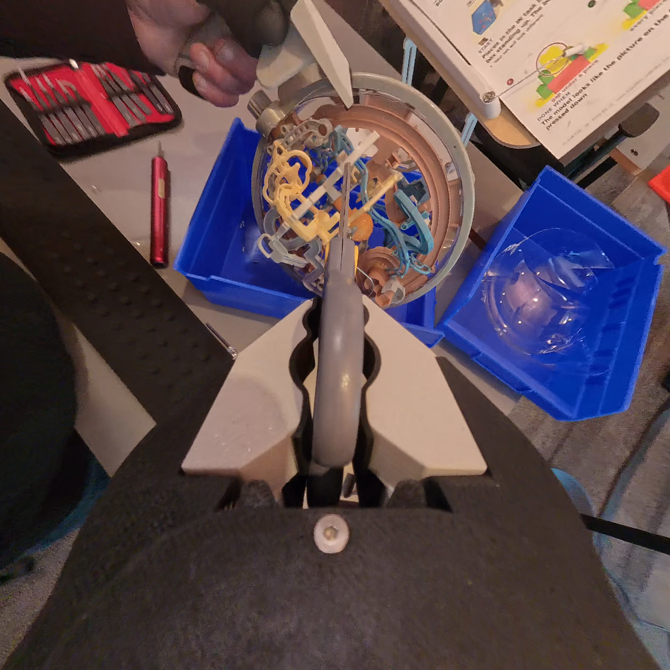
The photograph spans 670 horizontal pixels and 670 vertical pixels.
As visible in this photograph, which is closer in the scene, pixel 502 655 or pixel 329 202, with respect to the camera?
pixel 502 655

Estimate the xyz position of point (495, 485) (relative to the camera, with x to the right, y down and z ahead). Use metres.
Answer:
(0.033, 0.031, 0.061)

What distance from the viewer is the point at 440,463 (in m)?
0.065

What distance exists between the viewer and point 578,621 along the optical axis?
4.2 centimetres

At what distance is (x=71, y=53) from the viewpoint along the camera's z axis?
23.6 cm

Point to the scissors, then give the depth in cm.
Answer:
(337, 377), 7.5 cm

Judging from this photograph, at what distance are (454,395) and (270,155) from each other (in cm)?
26.5

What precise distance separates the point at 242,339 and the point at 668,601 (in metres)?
2.249

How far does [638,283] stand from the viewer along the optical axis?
424 mm

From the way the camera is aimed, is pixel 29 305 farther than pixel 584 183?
No

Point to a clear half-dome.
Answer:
(547, 293)

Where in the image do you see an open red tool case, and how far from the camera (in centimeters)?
[92, 105], 41.7 centimeters

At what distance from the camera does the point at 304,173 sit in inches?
10.71

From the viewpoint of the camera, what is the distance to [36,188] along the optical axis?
356mm

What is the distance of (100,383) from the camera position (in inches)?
12.87

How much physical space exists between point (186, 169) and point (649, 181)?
11.266 feet

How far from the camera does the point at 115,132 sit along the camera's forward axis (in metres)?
0.411

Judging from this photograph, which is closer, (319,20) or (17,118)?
(319,20)

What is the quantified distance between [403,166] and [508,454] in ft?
0.784

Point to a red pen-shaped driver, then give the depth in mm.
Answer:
(159,209), 383 mm

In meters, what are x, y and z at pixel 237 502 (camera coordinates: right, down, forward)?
(-0.020, 0.034, 0.062)

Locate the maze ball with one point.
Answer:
[356,193]
